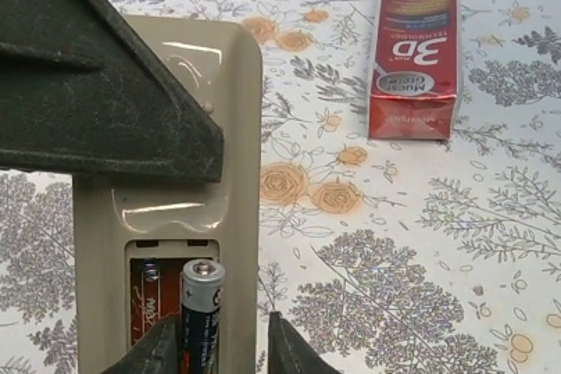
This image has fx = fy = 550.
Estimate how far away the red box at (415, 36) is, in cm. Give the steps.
True size ≈ 5.7 cm
Endpoints: (375, 35), (458, 39)
Size in the image = √((458 - 375)² + (39 - 35)²) = 83 px
Distance = focal length · true size / size in the image = 550 · 5.7 / 83 = 37.8 cm
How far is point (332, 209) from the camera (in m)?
0.357
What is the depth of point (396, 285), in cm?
32.0
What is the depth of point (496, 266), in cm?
31.7
